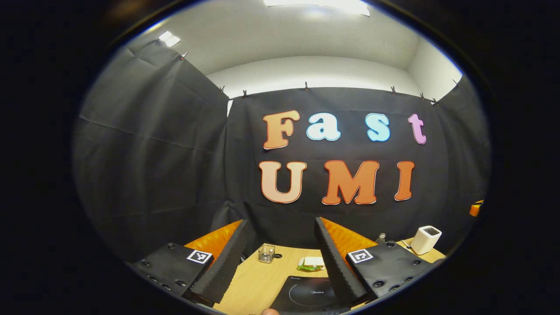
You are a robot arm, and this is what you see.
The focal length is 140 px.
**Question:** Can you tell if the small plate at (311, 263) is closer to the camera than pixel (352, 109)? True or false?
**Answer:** True.

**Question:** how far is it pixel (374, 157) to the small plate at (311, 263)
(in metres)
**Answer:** Roughly 0.752 m.

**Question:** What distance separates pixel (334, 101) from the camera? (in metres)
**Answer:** Roughly 0.855 m.

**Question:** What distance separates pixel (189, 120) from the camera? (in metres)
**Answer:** Roughly 0.664 m.

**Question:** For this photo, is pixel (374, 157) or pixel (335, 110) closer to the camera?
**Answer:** Pixel (374, 157).

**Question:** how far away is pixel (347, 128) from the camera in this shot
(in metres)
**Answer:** Roughly 0.791 m.

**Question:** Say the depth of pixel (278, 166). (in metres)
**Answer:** Roughly 0.890 m.

